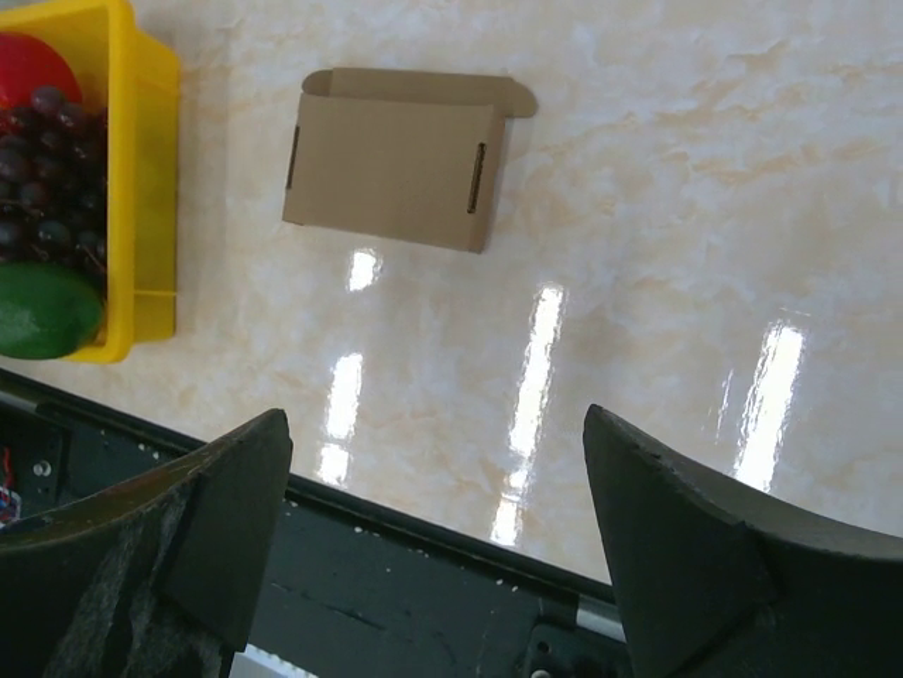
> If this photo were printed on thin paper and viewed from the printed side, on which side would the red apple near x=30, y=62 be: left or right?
left
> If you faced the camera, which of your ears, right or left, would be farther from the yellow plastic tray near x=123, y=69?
left
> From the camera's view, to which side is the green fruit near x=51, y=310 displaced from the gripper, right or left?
left
